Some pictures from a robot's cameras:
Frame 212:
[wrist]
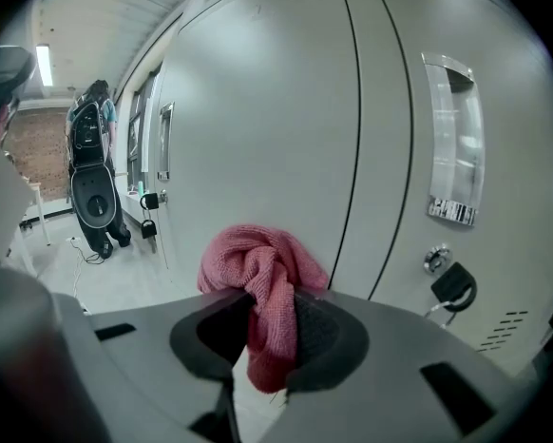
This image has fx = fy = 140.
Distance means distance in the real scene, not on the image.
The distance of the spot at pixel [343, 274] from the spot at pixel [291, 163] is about 3.2 in.
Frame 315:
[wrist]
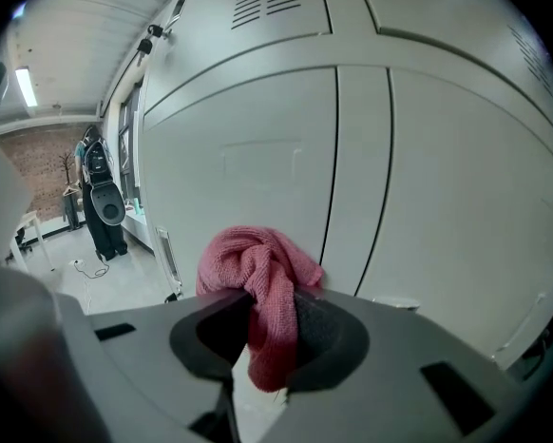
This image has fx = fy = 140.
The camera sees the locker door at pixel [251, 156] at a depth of 3.7 in.
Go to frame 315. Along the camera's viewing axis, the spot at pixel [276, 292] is 3.6 in out.
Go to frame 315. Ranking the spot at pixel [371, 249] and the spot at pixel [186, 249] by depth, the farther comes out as the spot at pixel [186, 249].
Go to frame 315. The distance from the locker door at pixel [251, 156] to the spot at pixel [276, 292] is 3.7 in.
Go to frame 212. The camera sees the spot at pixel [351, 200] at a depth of 3.1 in.
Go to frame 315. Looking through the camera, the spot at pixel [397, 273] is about 3.0 in away.
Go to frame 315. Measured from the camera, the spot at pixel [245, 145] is 3.6 in away.
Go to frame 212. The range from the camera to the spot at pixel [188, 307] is 2.5 in.
